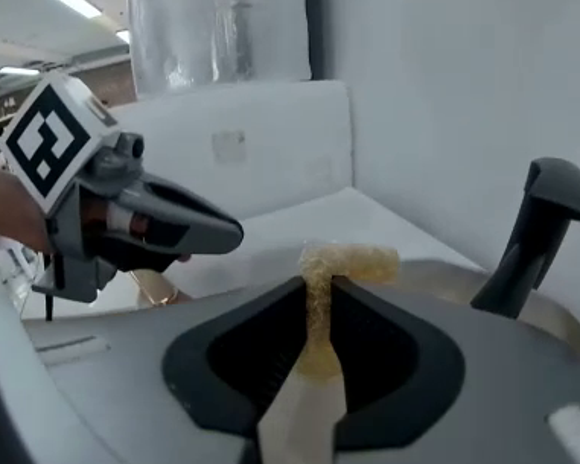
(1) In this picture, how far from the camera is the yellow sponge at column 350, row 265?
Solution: ~12.1 cm
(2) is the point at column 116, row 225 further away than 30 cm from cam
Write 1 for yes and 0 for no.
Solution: 0
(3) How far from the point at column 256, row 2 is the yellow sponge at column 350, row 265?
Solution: ~48.9 cm
